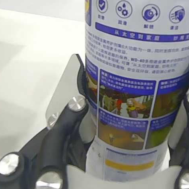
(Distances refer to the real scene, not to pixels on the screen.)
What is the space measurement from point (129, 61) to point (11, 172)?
6.0cm

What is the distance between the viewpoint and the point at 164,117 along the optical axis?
0.324 ft

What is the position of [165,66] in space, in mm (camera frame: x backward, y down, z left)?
(-78, -11, -30)

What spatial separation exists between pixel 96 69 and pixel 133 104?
0.025 meters

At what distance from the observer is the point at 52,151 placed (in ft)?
0.250

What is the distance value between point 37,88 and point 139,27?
0.275 metres

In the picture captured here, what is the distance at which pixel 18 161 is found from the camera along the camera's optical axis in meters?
0.082

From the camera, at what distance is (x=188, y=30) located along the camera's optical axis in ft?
0.231

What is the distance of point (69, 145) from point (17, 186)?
0.021 meters

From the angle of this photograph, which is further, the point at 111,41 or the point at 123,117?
the point at 123,117

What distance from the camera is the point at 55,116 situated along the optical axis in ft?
0.302

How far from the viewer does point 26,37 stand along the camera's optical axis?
1.354ft

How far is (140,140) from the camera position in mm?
106

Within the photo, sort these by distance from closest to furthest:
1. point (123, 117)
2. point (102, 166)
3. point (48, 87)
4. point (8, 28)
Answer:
1. point (123, 117)
2. point (102, 166)
3. point (48, 87)
4. point (8, 28)

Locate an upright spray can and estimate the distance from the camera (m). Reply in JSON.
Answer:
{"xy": [145, 52], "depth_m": 0.075}

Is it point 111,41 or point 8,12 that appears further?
point 8,12

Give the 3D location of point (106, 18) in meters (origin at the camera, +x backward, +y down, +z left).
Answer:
(-0.073, -0.030, -0.004)

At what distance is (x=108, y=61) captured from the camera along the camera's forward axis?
84 millimetres
